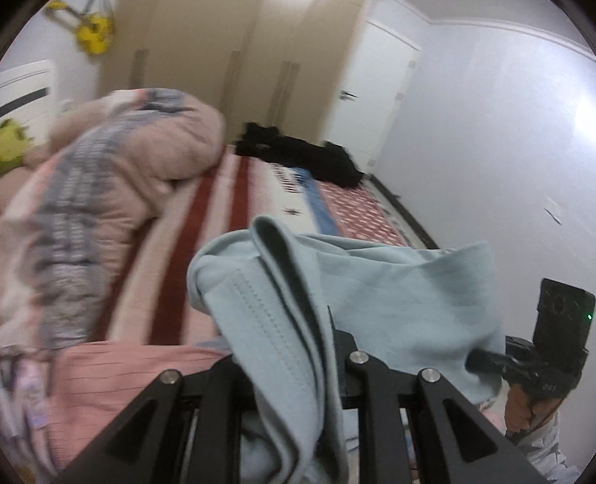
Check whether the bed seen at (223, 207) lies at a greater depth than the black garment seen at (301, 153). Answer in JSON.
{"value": false}
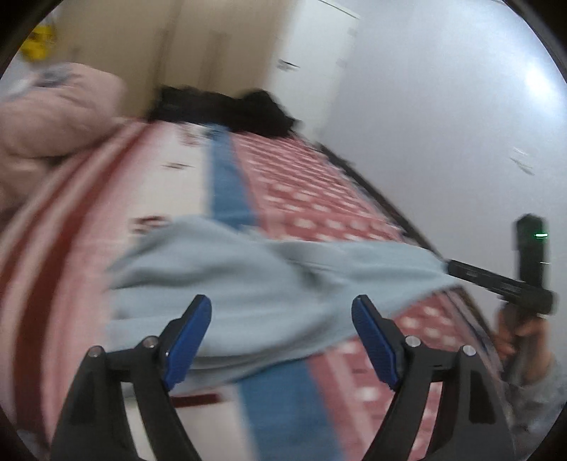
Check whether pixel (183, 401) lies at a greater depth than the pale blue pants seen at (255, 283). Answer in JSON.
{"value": false}
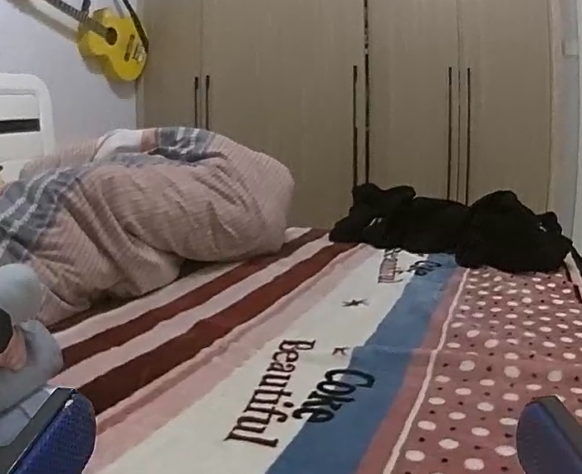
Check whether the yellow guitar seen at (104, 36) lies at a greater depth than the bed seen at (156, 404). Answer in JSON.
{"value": true}
